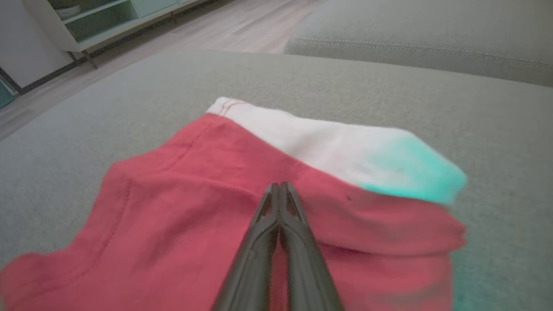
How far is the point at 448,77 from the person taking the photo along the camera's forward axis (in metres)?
0.207

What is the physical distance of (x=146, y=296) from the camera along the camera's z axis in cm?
7.7

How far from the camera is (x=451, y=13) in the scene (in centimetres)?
36.2

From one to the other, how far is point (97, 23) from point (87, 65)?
1.119 ft

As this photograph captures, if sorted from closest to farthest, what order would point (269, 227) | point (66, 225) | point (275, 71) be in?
point (269, 227)
point (66, 225)
point (275, 71)

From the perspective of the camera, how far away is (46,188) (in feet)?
0.590

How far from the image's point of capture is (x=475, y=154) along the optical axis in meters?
0.129

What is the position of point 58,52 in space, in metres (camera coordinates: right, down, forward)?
(-1.700, -0.934, 1.549)

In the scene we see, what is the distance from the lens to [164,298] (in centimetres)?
7.7

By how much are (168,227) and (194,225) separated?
0.034 feet

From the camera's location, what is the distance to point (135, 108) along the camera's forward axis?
0.244 metres

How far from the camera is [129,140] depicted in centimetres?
20.0

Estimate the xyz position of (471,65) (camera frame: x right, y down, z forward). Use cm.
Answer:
(31.0, -17.1, 32.4)

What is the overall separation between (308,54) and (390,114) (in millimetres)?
342

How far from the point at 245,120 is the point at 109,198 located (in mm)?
79

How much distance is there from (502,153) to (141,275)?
0.675 feet

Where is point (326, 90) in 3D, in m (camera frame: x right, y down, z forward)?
(0.049, -0.080, 0.207)

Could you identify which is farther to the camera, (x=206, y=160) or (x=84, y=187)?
(x=84, y=187)

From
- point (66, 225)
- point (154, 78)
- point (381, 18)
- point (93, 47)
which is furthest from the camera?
point (93, 47)

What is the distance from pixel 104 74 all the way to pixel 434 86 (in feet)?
6.422

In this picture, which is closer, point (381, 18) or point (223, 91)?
point (223, 91)

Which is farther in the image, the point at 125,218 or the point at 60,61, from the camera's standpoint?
the point at 60,61

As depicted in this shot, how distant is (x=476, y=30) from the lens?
1.075 ft
